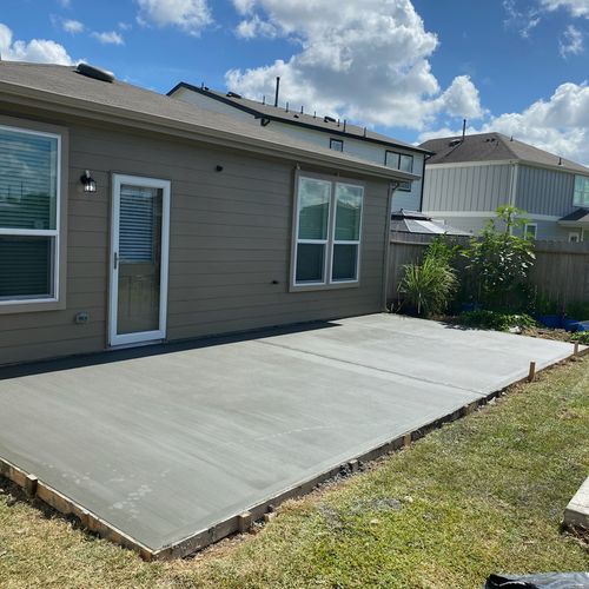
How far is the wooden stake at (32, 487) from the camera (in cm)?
318.0
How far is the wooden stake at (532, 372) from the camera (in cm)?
636.7
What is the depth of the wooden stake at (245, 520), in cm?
295.9
